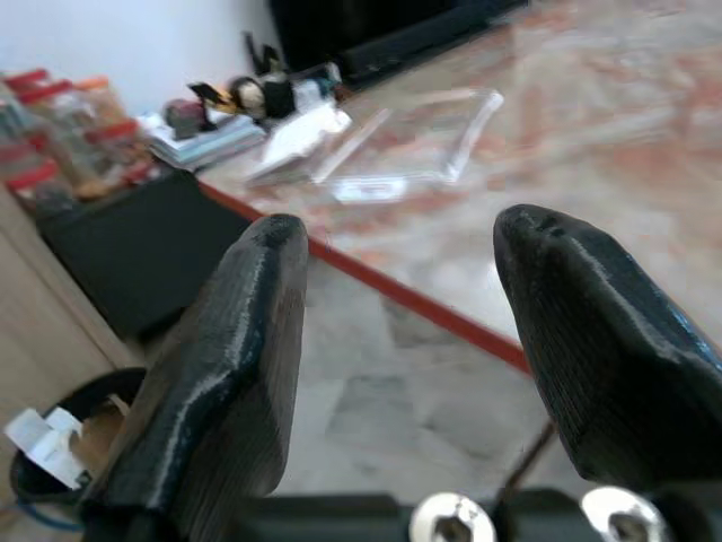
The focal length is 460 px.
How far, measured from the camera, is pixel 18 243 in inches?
33.88

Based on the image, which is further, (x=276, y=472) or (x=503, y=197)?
(x=503, y=197)

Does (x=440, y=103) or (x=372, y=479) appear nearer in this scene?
(x=440, y=103)

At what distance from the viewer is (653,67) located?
1.390 feet

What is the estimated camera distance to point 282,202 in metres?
0.384

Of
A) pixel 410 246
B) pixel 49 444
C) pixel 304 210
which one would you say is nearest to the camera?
pixel 410 246

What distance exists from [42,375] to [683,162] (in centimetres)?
113.2

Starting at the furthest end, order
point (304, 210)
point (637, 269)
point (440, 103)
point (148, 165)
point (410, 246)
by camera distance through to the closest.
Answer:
point (148, 165), point (440, 103), point (304, 210), point (410, 246), point (637, 269)

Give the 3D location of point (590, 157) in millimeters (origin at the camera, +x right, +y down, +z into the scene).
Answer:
(161, -72, 313)

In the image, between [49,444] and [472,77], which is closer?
[472,77]

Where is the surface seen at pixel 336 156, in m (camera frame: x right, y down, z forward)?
(-0.020, -0.100, 0.433)

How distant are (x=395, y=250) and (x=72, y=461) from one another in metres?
0.947

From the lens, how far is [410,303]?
0.810ft

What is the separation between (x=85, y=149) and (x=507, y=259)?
125.1 cm

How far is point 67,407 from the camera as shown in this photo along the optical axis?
95.8cm

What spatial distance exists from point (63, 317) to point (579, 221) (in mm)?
1076

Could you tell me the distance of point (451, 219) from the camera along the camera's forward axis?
11.47 inches

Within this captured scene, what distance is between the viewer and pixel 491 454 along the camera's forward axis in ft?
2.957

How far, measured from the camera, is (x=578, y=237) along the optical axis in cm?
7.1

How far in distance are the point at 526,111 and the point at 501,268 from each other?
14.46 inches

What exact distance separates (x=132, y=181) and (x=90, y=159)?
113 millimetres

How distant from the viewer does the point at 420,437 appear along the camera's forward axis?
3.229 ft

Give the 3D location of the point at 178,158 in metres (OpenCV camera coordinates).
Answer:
(-0.422, -0.244, 1.075)
